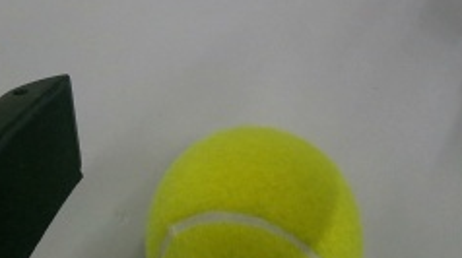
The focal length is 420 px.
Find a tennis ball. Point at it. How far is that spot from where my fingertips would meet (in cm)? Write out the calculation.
Where the fingertips would meet: at (270, 113), depth ≈ 11.4 cm
Tennis ball: at (257, 243), depth ≈ 10.3 cm
Forward = object depth - fingertip depth = 10.3 - 11.4 = -1.1 cm
Right of the fingertips ≈ -0.4 cm
Down from the fingertips ≈ 3.1 cm
Total distance = sqrt(forward^2 + right^2 + down^2) = sqrt((-1.1)^2 + (-0.4)^2 + 3.1^2) = 3.3 cm
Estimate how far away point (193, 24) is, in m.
0.206
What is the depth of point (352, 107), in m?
0.209
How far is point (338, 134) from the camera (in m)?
0.199
